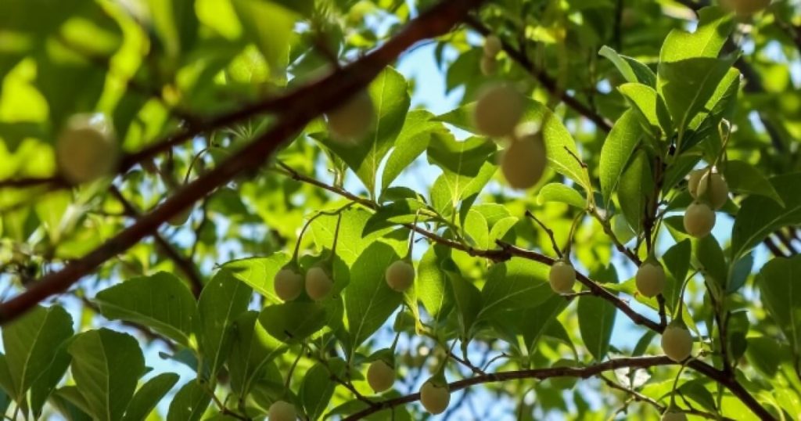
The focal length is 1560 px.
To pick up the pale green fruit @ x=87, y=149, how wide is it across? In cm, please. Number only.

1.2

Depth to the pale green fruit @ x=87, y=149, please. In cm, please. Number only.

30.2

